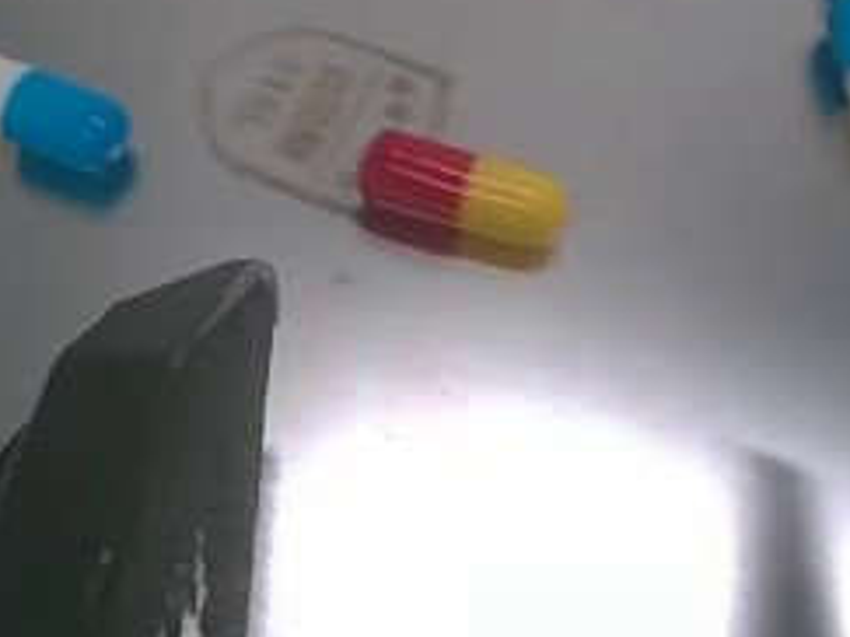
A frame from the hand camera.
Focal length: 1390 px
[request] For this image, determine the depth of the lone blue-and-white capsule near <12, 106>.
[reply] 5.3 inches
[request] Please tell me how long the red-and-yellow capsule near <459, 194> is.
[reply] 0.8 inches
